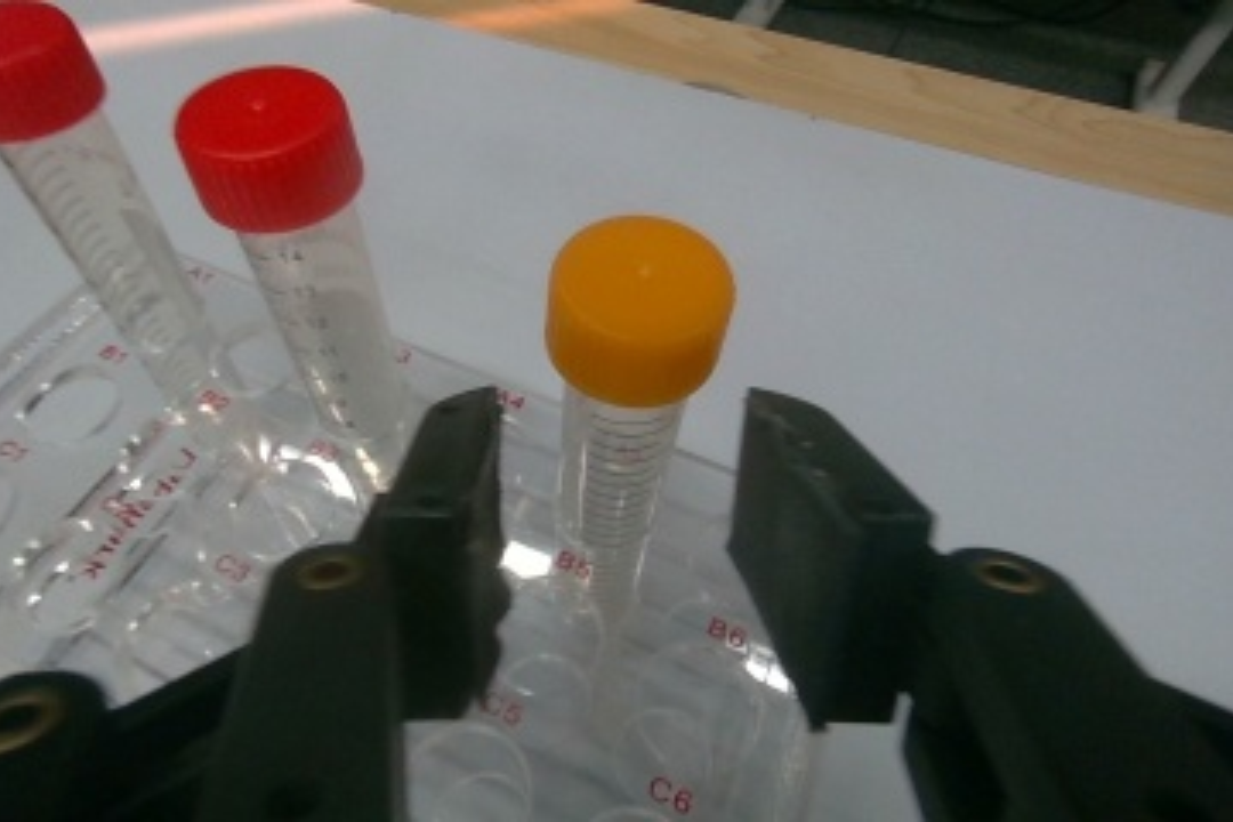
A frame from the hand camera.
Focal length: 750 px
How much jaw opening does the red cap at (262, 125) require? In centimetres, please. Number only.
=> 2
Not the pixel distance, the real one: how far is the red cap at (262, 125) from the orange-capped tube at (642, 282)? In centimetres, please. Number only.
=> 5
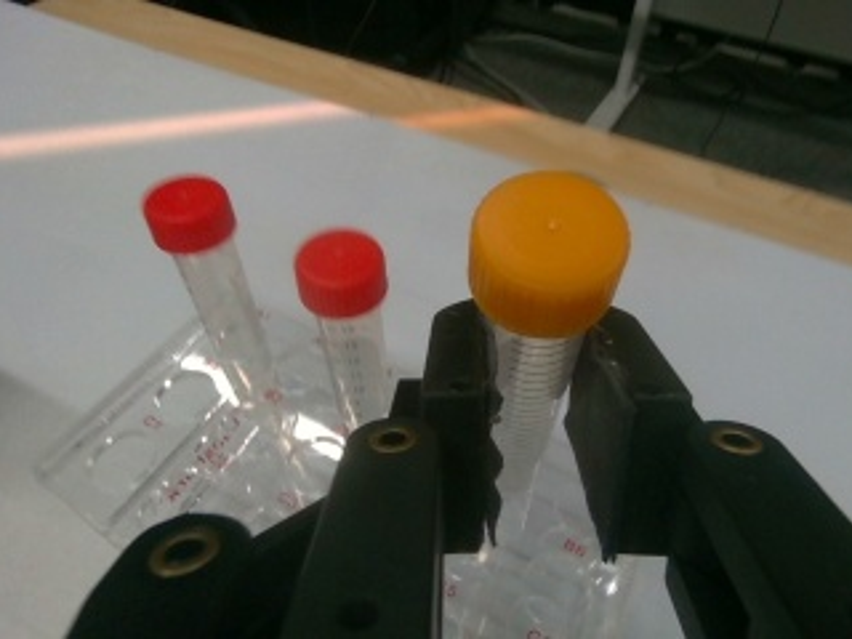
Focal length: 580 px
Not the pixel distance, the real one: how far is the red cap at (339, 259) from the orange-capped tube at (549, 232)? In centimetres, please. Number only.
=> 8
